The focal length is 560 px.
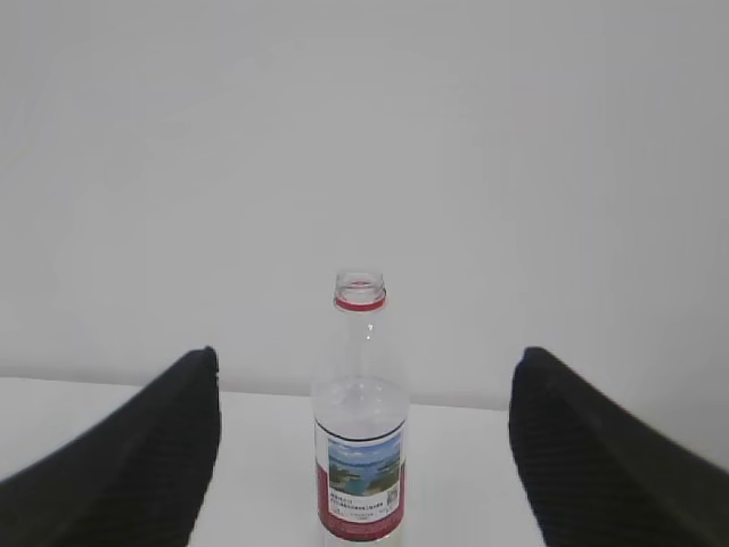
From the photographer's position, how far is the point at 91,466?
76 millimetres

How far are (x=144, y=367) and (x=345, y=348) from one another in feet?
1.167

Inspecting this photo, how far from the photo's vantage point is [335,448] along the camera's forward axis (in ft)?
1.153

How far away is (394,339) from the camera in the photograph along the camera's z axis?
55.5cm

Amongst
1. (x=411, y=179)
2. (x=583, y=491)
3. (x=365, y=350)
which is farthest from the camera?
(x=411, y=179)

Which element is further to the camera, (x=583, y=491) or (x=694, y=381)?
(x=694, y=381)

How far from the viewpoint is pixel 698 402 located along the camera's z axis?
1.777 ft

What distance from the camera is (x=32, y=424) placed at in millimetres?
532

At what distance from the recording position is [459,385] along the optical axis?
56.7cm

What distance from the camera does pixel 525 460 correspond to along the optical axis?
0.357 feet

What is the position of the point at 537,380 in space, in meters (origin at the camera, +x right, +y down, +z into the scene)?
(0.032, 0.024, 0.104)

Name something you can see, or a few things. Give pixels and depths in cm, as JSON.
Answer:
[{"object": "bottle", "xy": [362, 433], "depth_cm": 34.3}]

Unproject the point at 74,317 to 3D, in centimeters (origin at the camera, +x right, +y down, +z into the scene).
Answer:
(-30.9, 6.8, 59.4)

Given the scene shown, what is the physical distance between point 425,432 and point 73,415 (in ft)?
1.112

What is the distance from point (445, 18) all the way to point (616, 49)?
0.131m

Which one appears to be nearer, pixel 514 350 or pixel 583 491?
pixel 583 491

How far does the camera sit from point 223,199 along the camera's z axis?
0.518 meters

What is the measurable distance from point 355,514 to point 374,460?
4.7 cm
